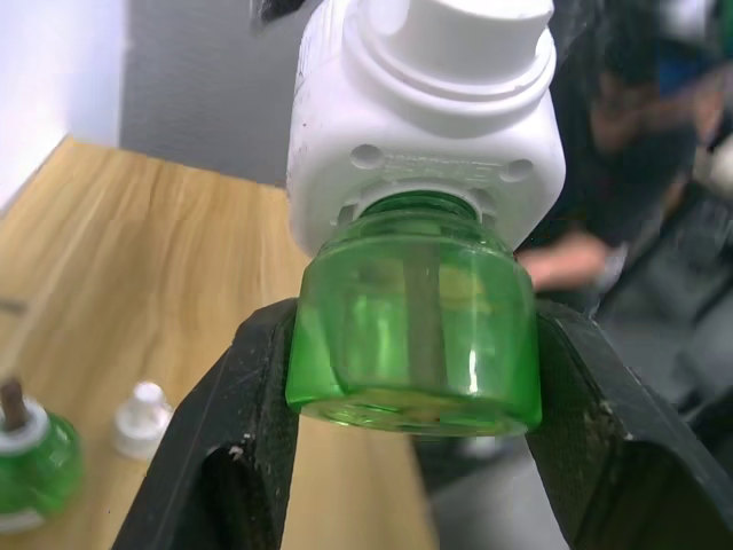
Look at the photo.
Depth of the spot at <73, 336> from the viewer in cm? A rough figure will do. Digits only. 27
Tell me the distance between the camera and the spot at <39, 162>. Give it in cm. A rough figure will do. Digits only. 38
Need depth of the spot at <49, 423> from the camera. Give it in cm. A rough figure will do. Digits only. 19
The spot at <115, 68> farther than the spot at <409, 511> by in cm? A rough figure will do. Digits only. 25
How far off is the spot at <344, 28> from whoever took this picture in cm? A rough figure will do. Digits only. 8
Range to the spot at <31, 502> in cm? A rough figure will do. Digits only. 19
